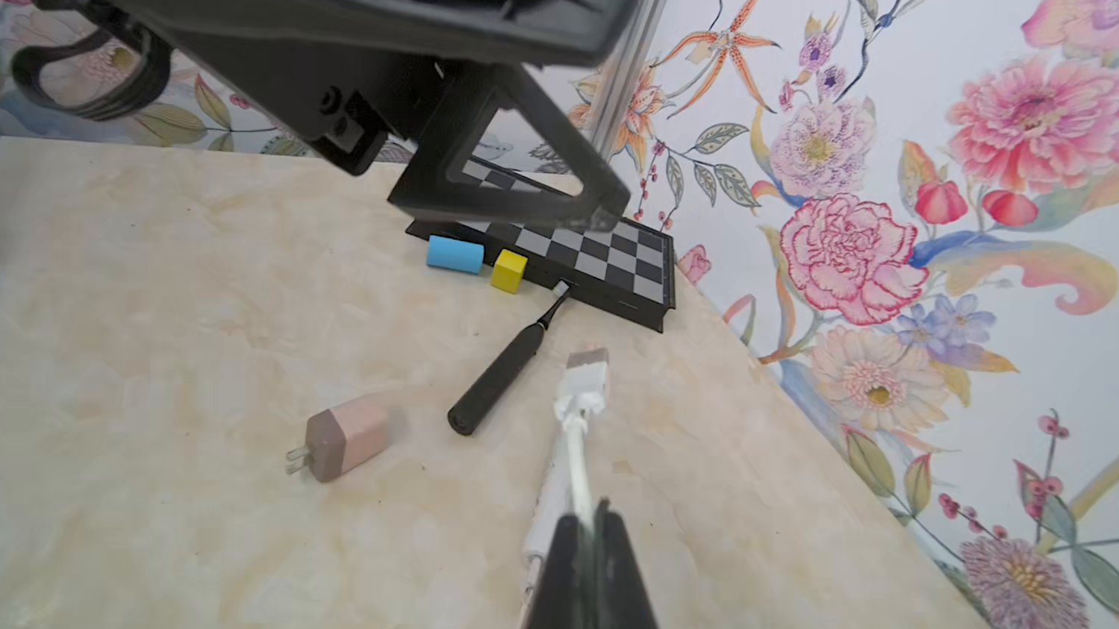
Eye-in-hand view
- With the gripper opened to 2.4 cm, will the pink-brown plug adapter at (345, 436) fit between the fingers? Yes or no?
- no
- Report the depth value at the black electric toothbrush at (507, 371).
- It's about 44 cm away.
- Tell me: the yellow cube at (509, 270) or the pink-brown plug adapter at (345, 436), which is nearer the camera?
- Closer: the pink-brown plug adapter
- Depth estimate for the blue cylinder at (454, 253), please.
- 53 cm.
